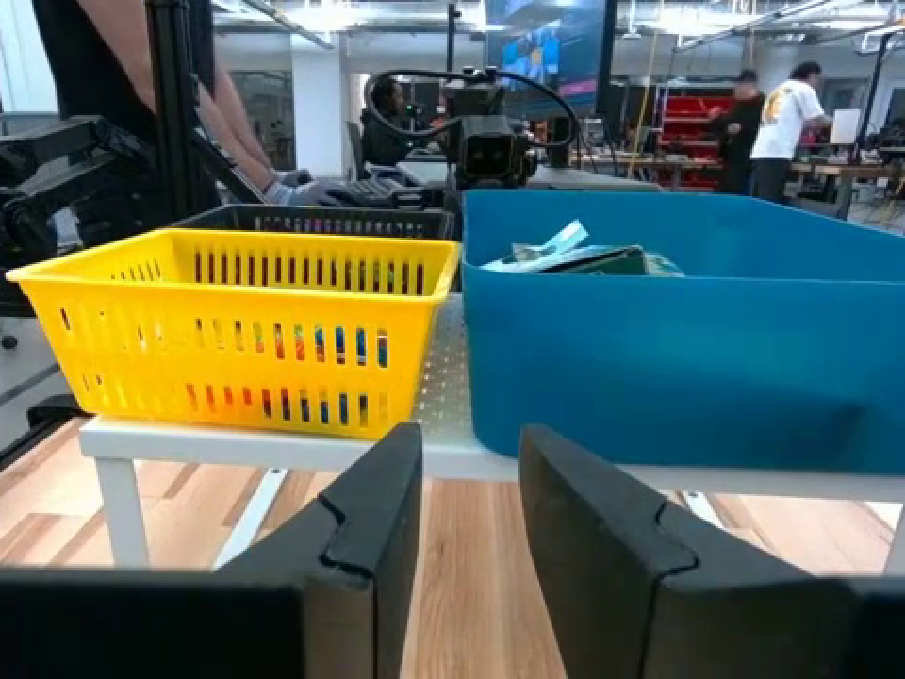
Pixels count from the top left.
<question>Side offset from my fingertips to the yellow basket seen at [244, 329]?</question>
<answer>2.7 in to the left</answer>
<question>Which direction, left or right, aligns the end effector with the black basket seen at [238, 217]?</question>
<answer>left</answer>
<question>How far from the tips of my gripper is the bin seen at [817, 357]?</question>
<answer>5.4 in</answer>
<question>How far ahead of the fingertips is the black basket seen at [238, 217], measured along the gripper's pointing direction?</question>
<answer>13.5 in</answer>
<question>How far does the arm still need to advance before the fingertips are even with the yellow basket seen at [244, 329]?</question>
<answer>4.0 in</answer>
